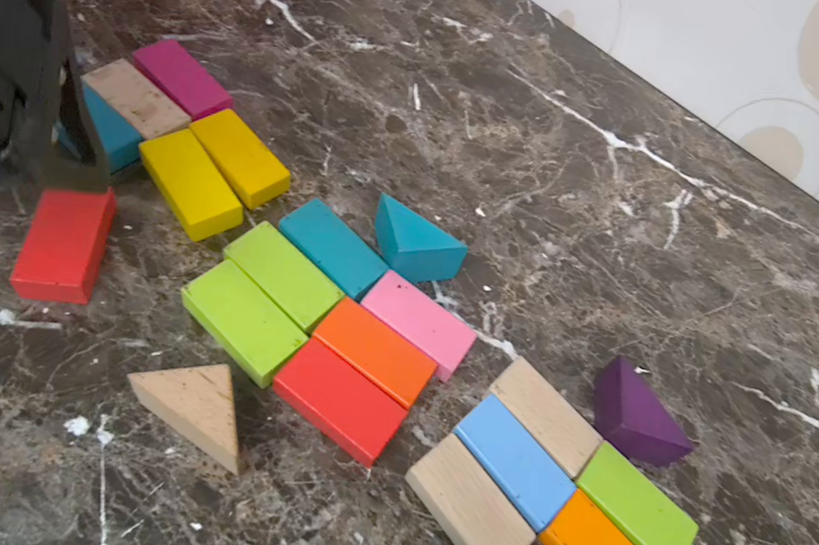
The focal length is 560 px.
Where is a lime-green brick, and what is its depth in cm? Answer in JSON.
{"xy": [612, 481], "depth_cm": 27.9}
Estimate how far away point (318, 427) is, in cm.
26.7
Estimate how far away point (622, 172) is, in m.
0.423
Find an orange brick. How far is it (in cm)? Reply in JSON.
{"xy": [585, 540], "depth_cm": 26.1}
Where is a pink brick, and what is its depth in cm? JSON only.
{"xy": [397, 302], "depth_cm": 29.9}
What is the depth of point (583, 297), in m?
0.353
